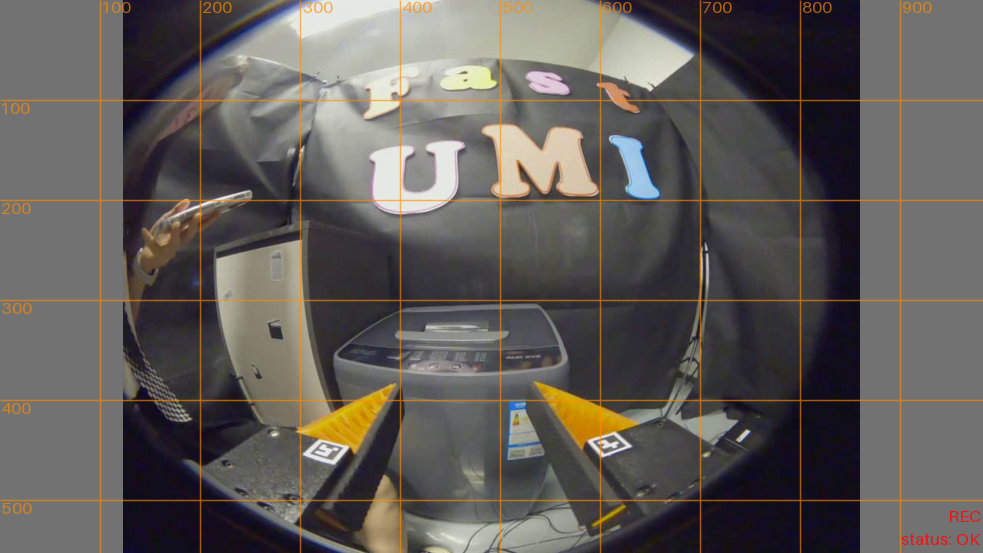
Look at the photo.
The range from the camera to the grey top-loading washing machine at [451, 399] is 28.3 centimetres.
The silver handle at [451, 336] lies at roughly 42.3 centimetres from the camera.
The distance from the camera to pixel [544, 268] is 66.8 centimetres.
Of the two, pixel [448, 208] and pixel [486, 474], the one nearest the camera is pixel [486, 474].
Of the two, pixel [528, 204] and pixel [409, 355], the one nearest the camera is pixel [409, 355].
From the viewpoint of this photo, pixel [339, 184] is 61.2 centimetres away.
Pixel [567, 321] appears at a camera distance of 67.8 centimetres.
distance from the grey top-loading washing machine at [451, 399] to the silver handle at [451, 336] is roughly 15.4 centimetres
